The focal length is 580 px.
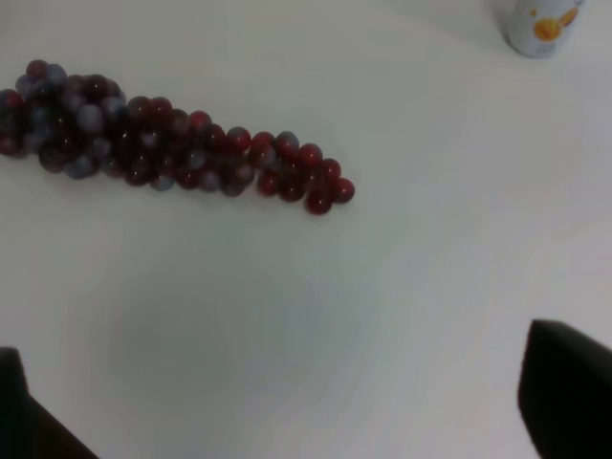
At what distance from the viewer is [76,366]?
0.362 m

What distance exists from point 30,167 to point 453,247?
310 millimetres

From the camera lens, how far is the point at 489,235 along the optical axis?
40.9 centimetres

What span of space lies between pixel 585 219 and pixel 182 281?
0.282m

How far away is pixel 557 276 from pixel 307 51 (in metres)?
0.267

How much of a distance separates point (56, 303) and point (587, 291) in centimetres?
34.6

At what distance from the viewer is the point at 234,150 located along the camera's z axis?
1.361 feet

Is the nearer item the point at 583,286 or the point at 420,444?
the point at 420,444

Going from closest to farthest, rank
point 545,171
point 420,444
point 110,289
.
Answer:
1. point 420,444
2. point 110,289
3. point 545,171

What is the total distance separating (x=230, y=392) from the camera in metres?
0.354

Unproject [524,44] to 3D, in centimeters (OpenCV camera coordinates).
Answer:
(17.4, -16.2, 48.6)

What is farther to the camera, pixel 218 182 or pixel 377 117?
pixel 377 117

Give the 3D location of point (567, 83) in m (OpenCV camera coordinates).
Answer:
(0.206, -0.127, 0.478)

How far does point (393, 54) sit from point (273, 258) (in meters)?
0.213

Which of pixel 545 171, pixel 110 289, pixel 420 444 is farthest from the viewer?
pixel 545 171

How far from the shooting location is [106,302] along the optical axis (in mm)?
382

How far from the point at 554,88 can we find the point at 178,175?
304 mm

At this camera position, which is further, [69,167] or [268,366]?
[69,167]

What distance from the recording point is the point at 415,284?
39.0 cm

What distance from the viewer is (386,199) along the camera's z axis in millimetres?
422

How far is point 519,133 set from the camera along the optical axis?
453mm

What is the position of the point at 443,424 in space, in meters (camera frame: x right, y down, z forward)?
(0.077, 0.107, 0.346)

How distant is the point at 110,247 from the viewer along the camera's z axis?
1.318 ft
